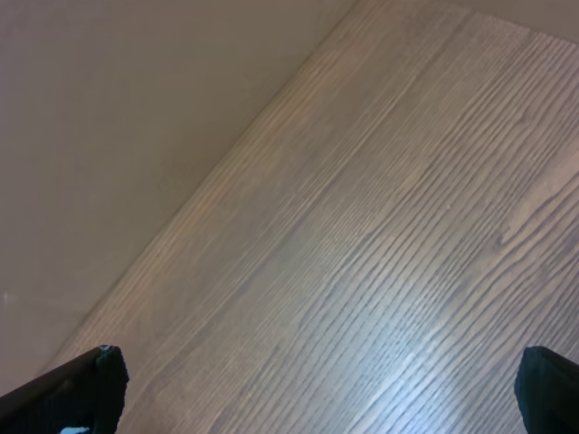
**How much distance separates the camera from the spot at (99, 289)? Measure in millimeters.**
That's 602mm.

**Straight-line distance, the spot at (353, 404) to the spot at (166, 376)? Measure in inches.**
I get 9.6in.

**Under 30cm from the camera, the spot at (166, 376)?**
No.

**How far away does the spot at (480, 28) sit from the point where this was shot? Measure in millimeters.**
Somewhere near 519mm.

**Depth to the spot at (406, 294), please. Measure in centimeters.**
Roughly 44.1cm.

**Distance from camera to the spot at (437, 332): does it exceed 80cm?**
No.

